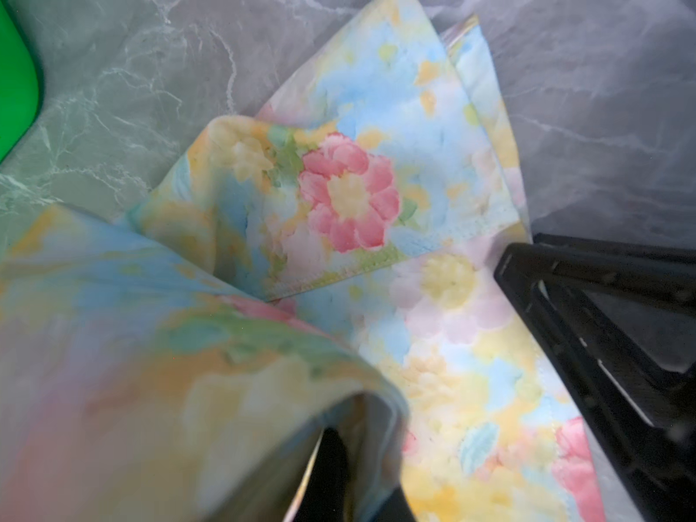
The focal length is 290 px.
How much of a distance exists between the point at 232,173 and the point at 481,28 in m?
0.121

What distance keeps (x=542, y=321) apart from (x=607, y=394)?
25 mm

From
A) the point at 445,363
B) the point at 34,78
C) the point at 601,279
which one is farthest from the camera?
the point at 34,78

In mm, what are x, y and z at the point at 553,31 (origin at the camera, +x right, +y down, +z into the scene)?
(79, -83, 109)

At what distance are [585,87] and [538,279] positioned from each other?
0.241 ft

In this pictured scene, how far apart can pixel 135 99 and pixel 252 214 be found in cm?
10.6

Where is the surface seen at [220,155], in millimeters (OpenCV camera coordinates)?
(-59, -46, 135)

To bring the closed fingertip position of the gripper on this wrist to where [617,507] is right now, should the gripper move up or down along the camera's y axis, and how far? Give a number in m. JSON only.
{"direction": "down", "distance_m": 0.057}

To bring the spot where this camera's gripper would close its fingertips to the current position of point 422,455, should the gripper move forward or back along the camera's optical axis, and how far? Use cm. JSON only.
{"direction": "forward", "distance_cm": 4.2}

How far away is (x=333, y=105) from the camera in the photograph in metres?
0.119

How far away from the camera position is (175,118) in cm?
16.4

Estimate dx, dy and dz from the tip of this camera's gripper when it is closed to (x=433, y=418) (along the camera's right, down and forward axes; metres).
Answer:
(0.038, 0.017, 0.037)

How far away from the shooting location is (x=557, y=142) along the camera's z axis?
116 mm

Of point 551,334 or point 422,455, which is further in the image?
point 422,455

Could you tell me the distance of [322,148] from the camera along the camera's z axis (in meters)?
0.121

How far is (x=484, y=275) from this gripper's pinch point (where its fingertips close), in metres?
0.073

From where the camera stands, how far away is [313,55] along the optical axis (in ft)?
0.447

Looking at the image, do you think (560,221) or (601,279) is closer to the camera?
(601,279)

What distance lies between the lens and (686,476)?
0.228ft

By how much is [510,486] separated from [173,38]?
0.263 meters

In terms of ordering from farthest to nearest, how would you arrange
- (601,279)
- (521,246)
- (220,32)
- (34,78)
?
(34,78)
(220,32)
(521,246)
(601,279)

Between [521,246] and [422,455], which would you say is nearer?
[521,246]

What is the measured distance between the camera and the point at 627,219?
0.114 metres

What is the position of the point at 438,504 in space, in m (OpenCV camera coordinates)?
(0.043, 0.108, 0.139)

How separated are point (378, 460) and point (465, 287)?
72 millimetres

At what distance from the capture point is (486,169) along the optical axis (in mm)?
110

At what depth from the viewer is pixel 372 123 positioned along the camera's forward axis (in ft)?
0.375
